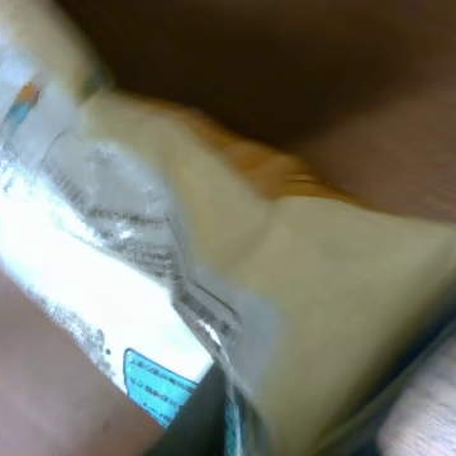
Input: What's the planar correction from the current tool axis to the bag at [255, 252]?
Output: 0.1 cm left and 2.2 cm up
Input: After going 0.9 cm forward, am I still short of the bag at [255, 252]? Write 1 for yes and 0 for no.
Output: 1
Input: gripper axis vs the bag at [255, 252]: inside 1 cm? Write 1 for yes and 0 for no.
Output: 0
